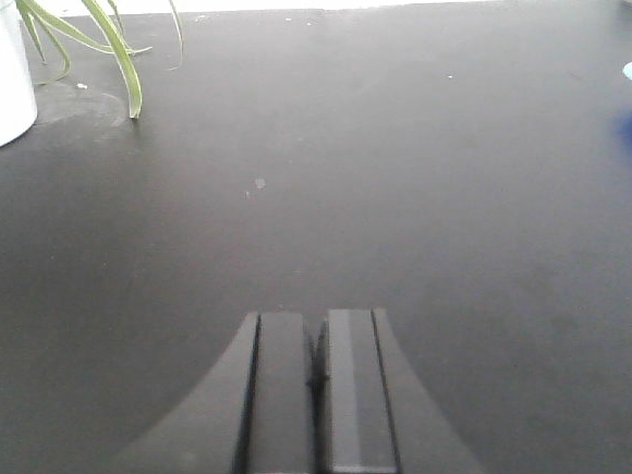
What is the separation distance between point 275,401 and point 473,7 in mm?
789

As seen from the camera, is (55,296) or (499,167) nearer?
(55,296)

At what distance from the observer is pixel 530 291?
0.309 meters

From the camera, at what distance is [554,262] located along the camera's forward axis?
32.8cm

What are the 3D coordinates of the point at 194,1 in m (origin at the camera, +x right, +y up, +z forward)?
(-0.184, 0.357, 0.801)

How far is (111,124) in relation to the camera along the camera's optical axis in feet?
1.642

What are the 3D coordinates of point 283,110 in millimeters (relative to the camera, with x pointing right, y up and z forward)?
(-31, 122, 512)

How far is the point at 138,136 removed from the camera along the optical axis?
1.568 feet

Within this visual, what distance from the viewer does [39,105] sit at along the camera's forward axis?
1.764 ft

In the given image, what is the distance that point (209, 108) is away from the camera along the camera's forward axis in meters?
0.523

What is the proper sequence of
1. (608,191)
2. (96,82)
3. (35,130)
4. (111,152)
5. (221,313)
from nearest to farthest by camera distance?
(221,313) → (608,191) → (111,152) → (35,130) → (96,82)

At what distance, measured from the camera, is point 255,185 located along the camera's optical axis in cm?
40.9

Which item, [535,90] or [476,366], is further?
[535,90]

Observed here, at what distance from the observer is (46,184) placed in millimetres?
419

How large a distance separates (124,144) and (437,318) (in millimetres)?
316

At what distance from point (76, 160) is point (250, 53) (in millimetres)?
275

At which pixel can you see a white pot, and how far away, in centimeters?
(2, 71), 45.6 centimeters

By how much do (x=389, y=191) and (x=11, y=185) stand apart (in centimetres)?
29.2
